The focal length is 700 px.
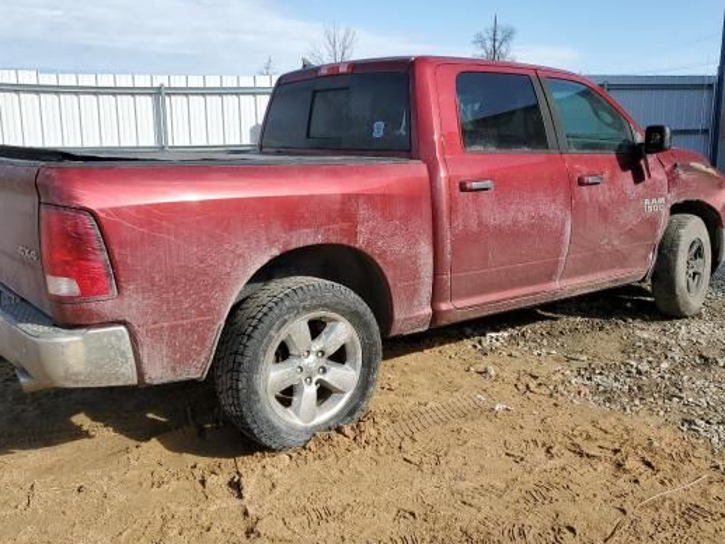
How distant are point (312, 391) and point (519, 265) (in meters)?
1.59

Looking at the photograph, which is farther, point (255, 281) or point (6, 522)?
point (255, 281)

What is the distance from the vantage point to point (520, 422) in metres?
3.67

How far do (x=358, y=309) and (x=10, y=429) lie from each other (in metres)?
1.93

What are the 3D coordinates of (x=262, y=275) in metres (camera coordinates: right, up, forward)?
(-0.49, -0.02, 3.48)

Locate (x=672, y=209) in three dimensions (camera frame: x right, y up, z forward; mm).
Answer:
(2488, 501, 5555)

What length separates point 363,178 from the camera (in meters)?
3.44

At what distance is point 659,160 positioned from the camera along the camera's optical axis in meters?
5.13

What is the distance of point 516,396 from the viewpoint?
13.2ft

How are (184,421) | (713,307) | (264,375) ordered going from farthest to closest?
1. (713,307)
2. (184,421)
3. (264,375)

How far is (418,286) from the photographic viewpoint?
147 inches

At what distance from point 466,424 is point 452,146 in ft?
4.91

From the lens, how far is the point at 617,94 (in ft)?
56.1

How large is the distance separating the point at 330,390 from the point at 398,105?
1.61 metres

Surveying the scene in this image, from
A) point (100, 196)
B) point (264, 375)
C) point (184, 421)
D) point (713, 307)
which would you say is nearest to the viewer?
point (100, 196)

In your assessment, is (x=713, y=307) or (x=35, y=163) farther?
(x=713, y=307)

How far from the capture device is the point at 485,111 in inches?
161

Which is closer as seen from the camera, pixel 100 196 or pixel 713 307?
pixel 100 196

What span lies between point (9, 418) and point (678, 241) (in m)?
4.62

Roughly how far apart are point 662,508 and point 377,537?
3.88ft

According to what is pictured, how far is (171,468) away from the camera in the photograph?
3230 millimetres

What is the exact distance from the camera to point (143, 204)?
2.76 m

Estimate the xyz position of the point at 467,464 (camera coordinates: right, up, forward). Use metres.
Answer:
(0.49, -0.89, 3.23)
